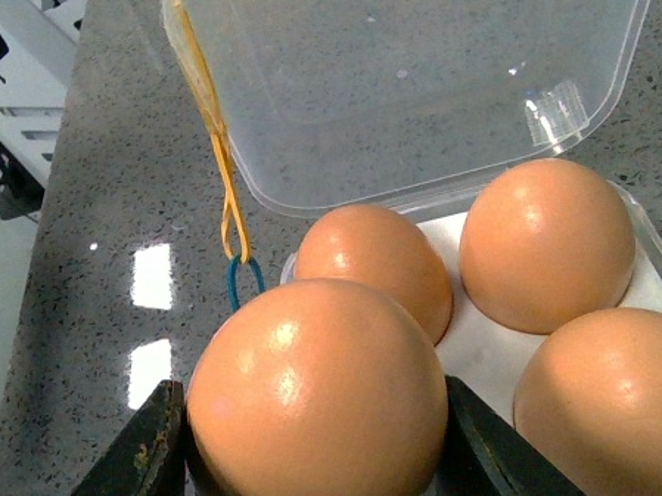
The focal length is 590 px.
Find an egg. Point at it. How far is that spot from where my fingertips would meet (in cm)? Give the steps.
Where the fingertips would meet: pixel (294, 398), depth ≈ 10.0 cm
Egg: pixel (317, 396), depth ≈ 8.1 cm
Ahead = object depth - fingertip depth = 8.1 - 10.0 = -1.9 cm
Right of the fingertips ≈ 0.2 cm
Down from the fingertips ≈ -0.5 cm
Total distance = √(ahead² + right² + down²) = √((-1.9)² + 0.2² + (-0.5)²) = 2.0 cm
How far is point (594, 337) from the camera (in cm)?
11.9
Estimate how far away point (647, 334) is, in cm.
11.4
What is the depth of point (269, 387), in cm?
8.2
